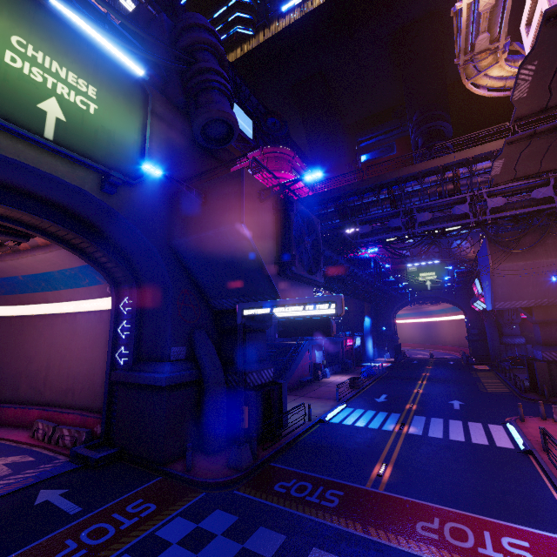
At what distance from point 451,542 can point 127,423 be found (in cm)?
1414

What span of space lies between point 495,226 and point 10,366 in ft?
202

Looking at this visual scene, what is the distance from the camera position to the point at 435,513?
9.22m

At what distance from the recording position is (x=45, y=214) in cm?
1244

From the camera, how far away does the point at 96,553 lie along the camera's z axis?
7.91 m

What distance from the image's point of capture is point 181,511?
9.67 m

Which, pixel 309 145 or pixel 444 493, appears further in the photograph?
pixel 309 145

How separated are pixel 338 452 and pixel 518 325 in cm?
4781

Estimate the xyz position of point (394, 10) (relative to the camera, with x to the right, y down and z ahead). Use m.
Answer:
(23.44, -54.17, 56.19)

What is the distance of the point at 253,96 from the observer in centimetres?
4878

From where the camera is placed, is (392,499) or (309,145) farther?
(309,145)

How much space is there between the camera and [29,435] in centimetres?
1720

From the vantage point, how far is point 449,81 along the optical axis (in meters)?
71.6

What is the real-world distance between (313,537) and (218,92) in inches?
790

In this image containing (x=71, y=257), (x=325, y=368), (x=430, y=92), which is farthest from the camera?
(x=430, y=92)

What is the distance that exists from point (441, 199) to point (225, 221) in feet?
64.3

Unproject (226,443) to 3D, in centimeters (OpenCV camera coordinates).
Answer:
(-273, 871, 1470)

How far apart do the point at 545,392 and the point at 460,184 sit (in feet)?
58.9

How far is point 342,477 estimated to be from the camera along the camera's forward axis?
11.6 metres

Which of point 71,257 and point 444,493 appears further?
point 71,257

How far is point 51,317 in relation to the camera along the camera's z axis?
20.4 m

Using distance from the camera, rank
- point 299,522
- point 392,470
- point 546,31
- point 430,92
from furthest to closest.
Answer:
point 430,92
point 392,470
point 299,522
point 546,31

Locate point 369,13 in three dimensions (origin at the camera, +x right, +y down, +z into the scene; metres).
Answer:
(18.90, -55.07, 57.88)
